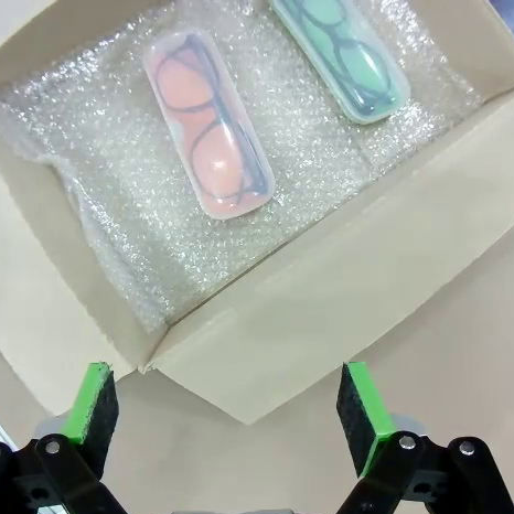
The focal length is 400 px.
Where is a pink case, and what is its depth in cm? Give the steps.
Pixel: (207, 122)
Endpoints: (172, 139), (244, 108)
Size in pixels = √((244 - 172)² + (139 - 108)²) = 78 px
Physical size ≈ 6.5 cm
Depth = focal length × physical size / size in pixels = 400 × 6.5 / 78 = 33.3 cm
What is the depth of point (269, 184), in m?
0.319
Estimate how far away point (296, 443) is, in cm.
35.4
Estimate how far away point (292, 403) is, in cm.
35.0
